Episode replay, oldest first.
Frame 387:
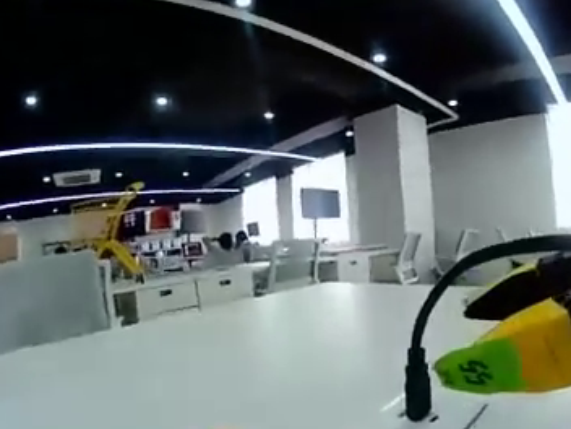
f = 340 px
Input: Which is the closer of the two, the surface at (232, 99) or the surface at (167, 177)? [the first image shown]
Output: the surface at (232, 99)
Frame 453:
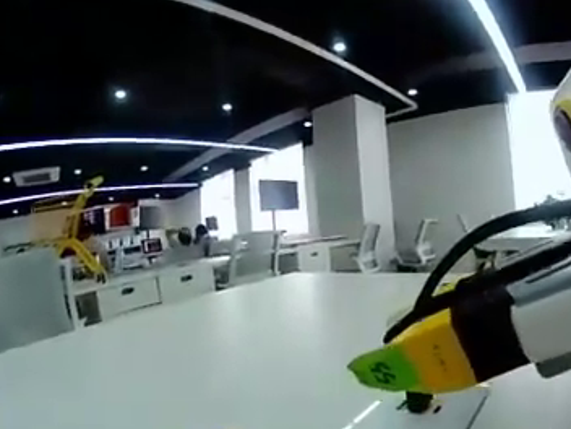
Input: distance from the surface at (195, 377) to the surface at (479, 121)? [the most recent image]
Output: 4.95 m
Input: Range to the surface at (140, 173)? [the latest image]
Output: 6.46 m
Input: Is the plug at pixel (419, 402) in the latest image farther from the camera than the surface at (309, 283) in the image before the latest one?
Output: no
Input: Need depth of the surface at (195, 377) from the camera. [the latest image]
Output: 0.27 m
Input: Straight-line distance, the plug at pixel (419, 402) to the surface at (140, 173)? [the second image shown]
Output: 7.08 m
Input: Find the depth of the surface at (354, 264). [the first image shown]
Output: 2.89 m
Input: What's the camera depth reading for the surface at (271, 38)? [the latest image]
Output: 3.20 m
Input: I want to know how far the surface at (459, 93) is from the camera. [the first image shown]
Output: 3.92 m
